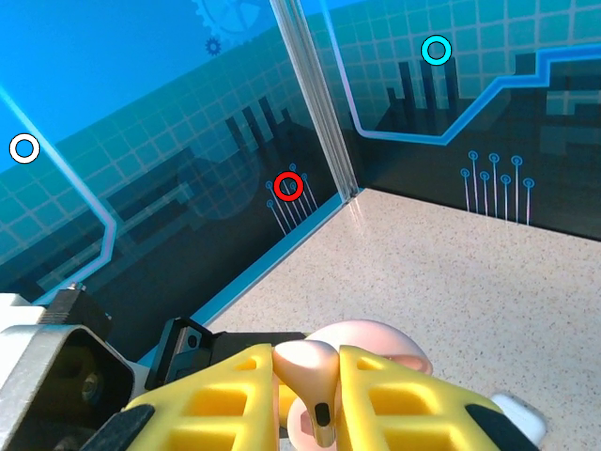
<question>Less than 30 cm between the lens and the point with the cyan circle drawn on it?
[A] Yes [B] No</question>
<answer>B</answer>
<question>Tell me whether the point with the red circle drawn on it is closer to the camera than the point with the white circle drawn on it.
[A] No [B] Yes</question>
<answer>A</answer>
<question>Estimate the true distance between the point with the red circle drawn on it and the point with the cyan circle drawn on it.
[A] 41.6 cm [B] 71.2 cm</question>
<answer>A</answer>
